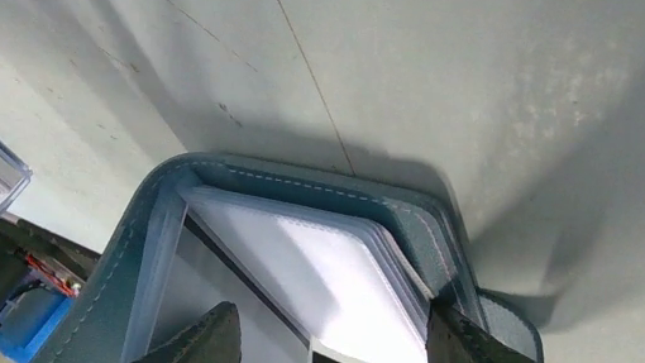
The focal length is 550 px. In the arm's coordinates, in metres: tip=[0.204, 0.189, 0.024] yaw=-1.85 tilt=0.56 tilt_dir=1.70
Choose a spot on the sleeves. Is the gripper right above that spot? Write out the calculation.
Sleeves: pixel (326, 276)
Going straight down, the gripper lands at: (343, 293)
Error right in the image ~ -0.006 m
Error up in the image ~ 0.007 m
Image right, in the arm's axes = (cos(yaw), sin(yaw)) = (cos(-1.85), sin(-1.85)) = (-0.276, -0.961)
Image up, in the arm's axes = (-sin(yaw), cos(yaw)) = (0.961, -0.276)
Move = error right * image right + error up * image up = -0.006 * (-0.276, -0.961) + 0.007 * (0.961, -0.276) = (0.008, 0.004) m
New position = tip + move = (0.204, 0.189) + (0.008, 0.004) = (0.212, 0.193) m
Length of the move = sqrt(0.008**2 + 0.004**2) = 0.009 m
Lined up (within 0.02 m)? 0.009 < 0.02, so yes
